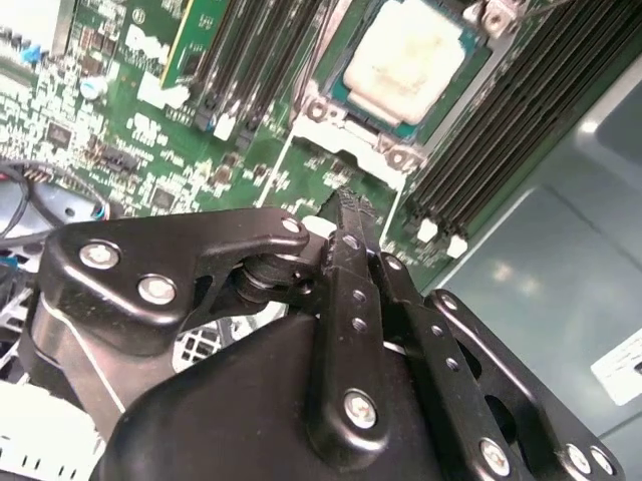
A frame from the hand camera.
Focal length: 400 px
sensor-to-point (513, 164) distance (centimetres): 20.4
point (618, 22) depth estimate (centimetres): 17.2
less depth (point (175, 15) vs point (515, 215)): point (175, 15)
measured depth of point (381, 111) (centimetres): 18.6
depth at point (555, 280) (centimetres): 16.9
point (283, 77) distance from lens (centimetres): 18.4
